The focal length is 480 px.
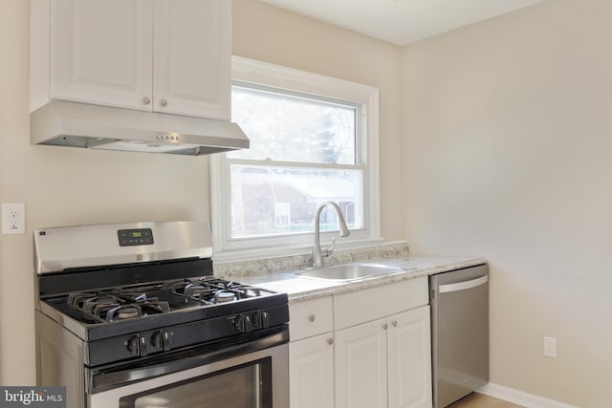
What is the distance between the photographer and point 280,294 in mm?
1867

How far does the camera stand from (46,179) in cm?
191

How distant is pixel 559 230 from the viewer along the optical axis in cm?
276

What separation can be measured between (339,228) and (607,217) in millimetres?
1465

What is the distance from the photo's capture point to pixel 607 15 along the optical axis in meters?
2.58

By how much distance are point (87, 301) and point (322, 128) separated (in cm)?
188

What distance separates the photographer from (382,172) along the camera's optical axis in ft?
11.2

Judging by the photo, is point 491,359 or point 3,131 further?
point 491,359

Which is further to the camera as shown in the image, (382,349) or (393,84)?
(393,84)

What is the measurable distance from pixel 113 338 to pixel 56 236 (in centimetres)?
65

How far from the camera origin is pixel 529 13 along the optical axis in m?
2.88

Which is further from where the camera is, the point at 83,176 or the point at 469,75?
the point at 469,75

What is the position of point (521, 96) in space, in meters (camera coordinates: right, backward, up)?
(1.31, -2.91, 0.65)

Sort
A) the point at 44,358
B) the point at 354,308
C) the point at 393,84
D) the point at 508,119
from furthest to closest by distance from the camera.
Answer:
the point at 393,84 → the point at 508,119 → the point at 354,308 → the point at 44,358

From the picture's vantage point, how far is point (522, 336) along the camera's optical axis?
9.61ft

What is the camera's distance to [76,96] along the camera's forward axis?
167 centimetres

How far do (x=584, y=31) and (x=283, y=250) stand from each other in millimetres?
2086

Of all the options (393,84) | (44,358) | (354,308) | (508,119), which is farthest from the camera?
(393,84)

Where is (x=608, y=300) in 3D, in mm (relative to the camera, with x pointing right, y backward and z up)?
(1640, -2592, -523)

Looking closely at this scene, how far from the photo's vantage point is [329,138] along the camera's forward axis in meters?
3.16

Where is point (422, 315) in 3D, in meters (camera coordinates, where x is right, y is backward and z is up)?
(0.64, -2.65, -0.62)

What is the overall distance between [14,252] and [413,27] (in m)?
2.64

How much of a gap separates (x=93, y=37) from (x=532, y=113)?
2.42 m
